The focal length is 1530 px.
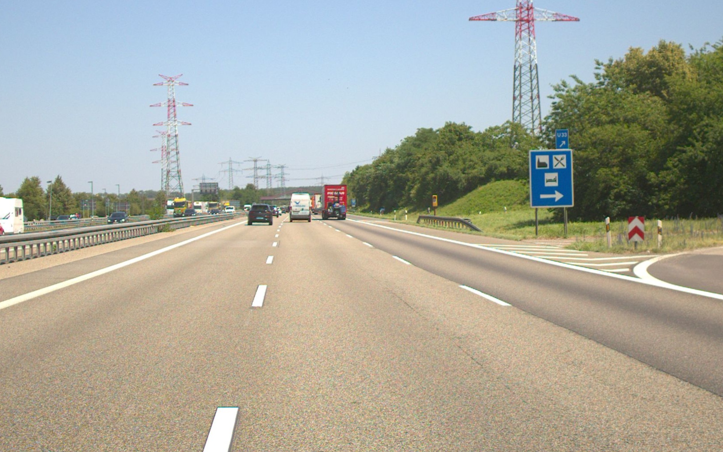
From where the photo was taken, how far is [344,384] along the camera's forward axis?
12863 millimetres

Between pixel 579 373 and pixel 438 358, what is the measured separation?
1.69 metres

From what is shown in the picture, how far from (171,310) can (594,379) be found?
9.23 meters

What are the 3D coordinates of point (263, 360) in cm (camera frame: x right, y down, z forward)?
(-95, 129, 1468)

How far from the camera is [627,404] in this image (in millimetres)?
11688

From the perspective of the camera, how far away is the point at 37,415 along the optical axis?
35.7 ft

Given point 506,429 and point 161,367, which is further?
point 161,367

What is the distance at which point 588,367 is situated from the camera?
47.3 feet

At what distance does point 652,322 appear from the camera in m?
20.0

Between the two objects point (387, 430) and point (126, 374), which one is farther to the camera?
point (126, 374)

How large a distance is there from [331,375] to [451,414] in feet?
8.25

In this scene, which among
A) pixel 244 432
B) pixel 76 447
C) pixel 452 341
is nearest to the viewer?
pixel 76 447

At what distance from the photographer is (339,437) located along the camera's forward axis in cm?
993

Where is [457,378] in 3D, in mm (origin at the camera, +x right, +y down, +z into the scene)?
(842, 1324, 13392)

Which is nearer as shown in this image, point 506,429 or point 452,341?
point 506,429

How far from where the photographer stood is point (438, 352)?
51.5 feet

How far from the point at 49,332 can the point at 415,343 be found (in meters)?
4.31

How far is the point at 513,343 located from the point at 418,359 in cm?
220

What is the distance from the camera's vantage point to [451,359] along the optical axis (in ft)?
48.8

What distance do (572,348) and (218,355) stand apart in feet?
12.4

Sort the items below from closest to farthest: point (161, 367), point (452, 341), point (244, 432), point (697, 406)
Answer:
point (244, 432)
point (697, 406)
point (161, 367)
point (452, 341)

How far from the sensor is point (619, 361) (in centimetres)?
1489

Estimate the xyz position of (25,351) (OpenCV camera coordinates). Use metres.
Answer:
(-3.37, 1.25, 15.28)
